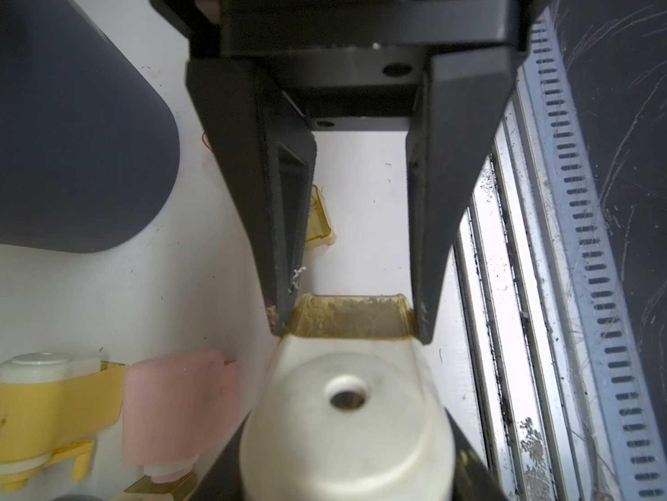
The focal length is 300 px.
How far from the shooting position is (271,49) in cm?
7.7

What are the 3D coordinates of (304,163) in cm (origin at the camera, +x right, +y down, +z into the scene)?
(-1.1, -3.3, 12.5)

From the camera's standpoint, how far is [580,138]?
27.5 centimetres

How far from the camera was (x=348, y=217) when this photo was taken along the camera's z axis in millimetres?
297

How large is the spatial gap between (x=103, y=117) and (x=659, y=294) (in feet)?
1.538

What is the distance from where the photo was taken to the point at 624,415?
0.233 meters

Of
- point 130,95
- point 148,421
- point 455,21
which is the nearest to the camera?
point 455,21

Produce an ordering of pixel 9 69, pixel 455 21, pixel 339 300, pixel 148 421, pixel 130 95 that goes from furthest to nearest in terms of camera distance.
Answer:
pixel 130 95 > pixel 148 421 > pixel 9 69 > pixel 339 300 > pixel 455 21

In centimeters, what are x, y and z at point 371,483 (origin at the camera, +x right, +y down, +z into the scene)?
(0.7, 3.8, 5.3)

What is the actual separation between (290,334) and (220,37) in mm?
77

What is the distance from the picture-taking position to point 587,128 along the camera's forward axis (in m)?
0.275

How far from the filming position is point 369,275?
0.285 metres

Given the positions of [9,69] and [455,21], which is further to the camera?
[9,69]

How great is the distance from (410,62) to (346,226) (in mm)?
218

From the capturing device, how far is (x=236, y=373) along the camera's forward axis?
0.925 ft

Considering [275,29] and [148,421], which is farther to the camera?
[148,421]

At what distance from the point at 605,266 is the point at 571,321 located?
0.055 meters

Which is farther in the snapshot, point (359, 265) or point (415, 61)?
point (359, 265)

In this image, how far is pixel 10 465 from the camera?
223mm

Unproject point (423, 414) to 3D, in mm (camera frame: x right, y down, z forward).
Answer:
(19, 32, 63)

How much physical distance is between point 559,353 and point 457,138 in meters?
0.259

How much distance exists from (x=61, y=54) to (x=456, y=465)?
29.0 centimetres

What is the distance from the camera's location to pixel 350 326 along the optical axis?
0.090m
